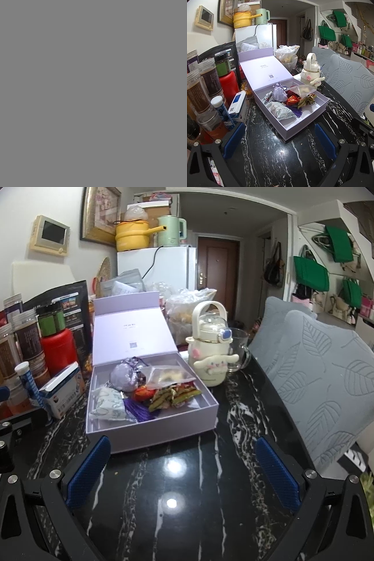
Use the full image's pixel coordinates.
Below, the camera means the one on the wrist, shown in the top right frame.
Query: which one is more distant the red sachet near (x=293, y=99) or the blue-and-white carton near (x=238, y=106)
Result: It would be the red sachet.
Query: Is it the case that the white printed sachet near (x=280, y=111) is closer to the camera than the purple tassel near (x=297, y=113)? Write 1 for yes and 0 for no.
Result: 1
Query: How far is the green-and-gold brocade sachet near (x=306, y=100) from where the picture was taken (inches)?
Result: 12.9 inches, roughly.
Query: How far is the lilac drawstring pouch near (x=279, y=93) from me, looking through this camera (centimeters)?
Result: Around 31.6 centimeters.
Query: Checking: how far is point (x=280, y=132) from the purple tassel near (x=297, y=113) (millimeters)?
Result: Looks like 104 millimeters.
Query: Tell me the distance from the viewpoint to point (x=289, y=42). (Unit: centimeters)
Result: 332.8 centimeters or so.
